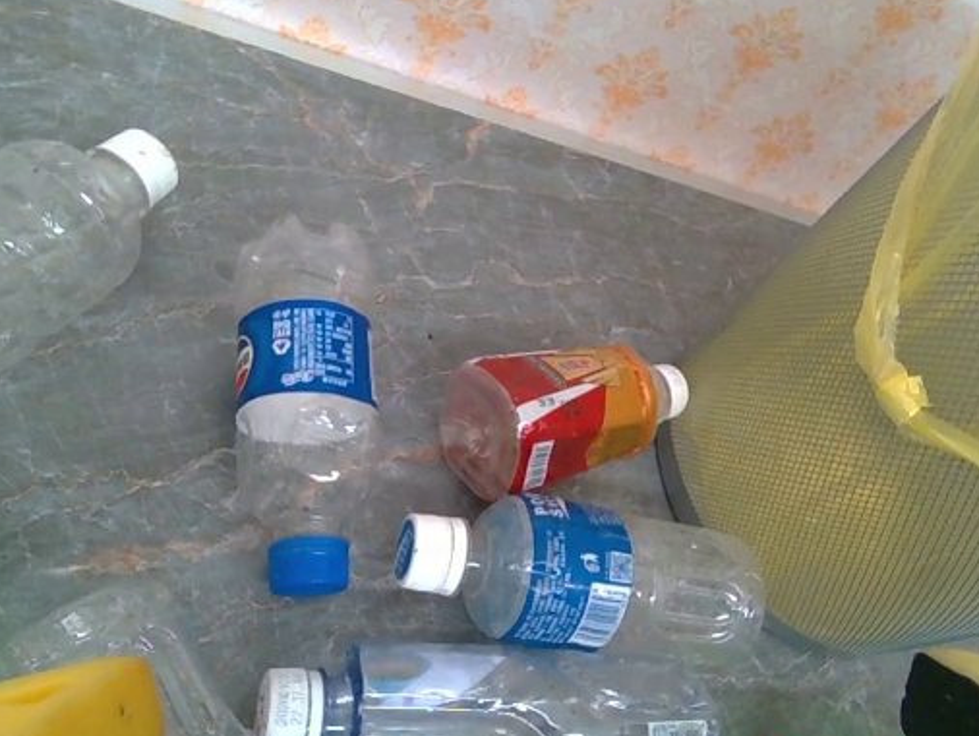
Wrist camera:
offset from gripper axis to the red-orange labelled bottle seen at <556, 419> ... 1.2 centimetres to the right, 7.6 centimetres down.
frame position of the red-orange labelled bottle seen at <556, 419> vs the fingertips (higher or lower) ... Higher.
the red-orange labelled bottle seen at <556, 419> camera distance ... 33.1 centimetres.
